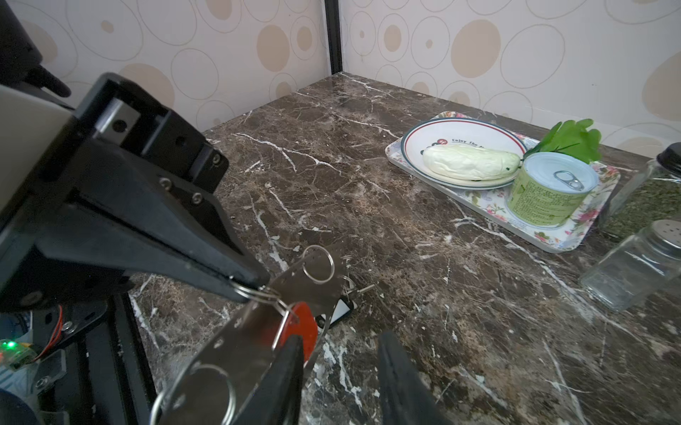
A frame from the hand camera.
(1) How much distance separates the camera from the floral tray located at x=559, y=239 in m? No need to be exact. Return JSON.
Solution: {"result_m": 0.30}
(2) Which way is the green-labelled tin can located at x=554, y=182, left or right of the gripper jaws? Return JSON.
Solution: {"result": "right"}
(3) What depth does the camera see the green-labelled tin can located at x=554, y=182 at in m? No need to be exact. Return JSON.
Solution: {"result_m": 0.28}
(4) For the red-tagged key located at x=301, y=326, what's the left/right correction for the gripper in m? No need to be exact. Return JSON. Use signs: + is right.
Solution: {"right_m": -0.02}
